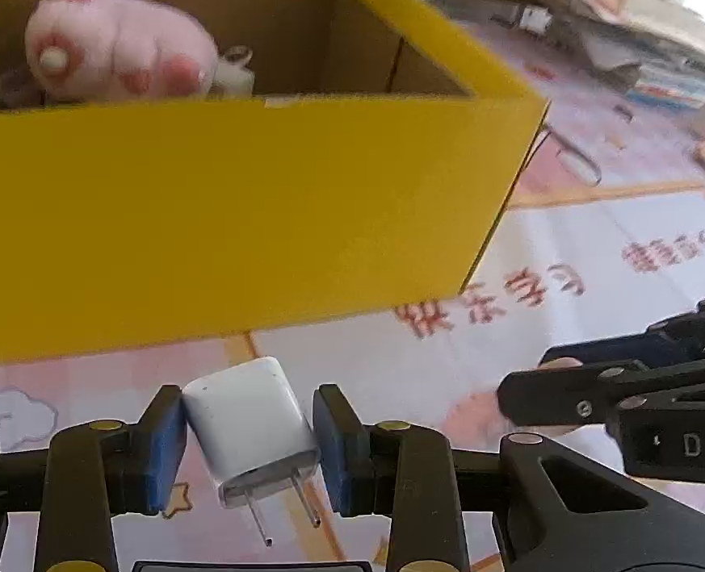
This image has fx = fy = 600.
Q: Which is at less depth: the spot at pixel (383, 327) or the spot at pixel (461, 139)?
A. the spot at pixel (383, 327)
B. the spot at pixel (461, 139)
A: B
Q: Report the depth value at the spot at pixel (274, 20).
A. 7.7 cm
B. 3.5 cm
C. 17.0 cm
D. 37.1 cm
A: D
Q: Which one is deeper in the image, the spot at pixel (679, 158) or the spot at pixel (634, 412)?
A. the spot at pixel (679, 158)
B. the spot at pixel (634, 412)
A: A
Q: Estimate the distance from the camera to the spot at pixel (8, 273).
A. 4.3 cm
B. 8.9 cm
C. 18.4 cm
D. 38.2 cm
A: C
Q: What depth does the camera see the spot at pixel (653, 208) at?
A. 45.5 cm
B. 29.5 cm
A: A
